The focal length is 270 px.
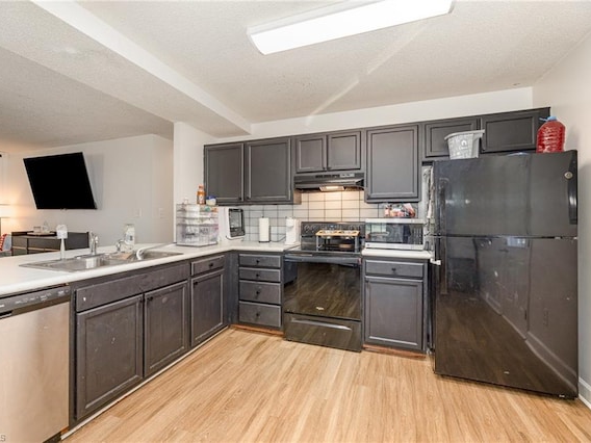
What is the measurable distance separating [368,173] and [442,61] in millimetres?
1088

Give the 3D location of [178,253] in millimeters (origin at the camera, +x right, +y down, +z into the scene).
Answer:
(-1026, 277, 2367)

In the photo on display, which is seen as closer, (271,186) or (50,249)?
(271,186)

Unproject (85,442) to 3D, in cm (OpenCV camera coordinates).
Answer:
(-113, 118, 145)

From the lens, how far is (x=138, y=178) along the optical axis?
422 cm

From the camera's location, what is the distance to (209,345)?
2564 millimetres

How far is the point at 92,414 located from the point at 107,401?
9 centimetres

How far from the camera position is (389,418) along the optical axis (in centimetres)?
165

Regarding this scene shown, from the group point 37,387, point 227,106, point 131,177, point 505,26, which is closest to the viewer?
point 37,387

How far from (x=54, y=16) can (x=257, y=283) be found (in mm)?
2393

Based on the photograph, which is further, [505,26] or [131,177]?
[131,177]

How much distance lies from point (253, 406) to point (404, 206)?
218 cm

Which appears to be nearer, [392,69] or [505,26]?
[505,26]

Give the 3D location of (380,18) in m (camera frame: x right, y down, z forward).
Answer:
(0.49, -1.17, 1.57)

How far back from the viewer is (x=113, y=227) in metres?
4.42

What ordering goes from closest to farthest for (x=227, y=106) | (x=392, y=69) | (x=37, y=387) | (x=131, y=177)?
(x=37, y=387) < (x=392, y=69) < (x=227, y=106) < (x=131, y=177)

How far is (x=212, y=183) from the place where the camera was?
3421 millimetres

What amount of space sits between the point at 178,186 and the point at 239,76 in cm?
144

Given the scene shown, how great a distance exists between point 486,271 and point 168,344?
2450 millimetres

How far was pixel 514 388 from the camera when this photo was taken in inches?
75.4

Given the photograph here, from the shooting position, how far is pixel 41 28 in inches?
58.7

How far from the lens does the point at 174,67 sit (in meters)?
2.19

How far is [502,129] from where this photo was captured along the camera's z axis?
2.47 m
